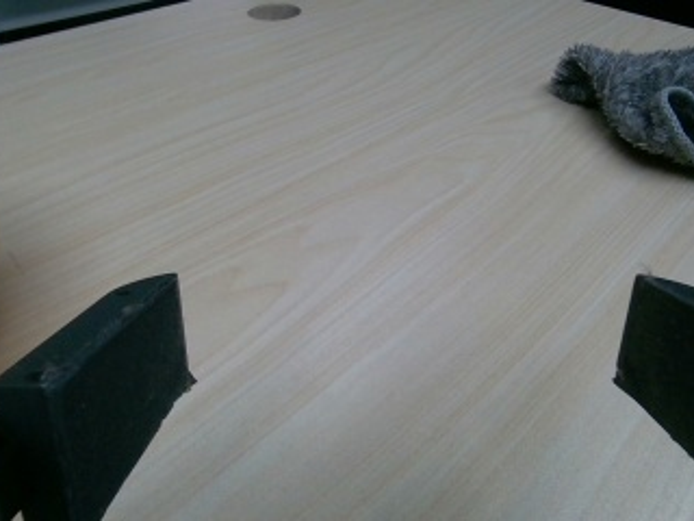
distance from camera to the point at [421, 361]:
171 mm
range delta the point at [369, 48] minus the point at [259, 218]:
147 mm
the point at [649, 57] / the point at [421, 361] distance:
249 mm
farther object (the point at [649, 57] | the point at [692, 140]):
The point at [649, 57]
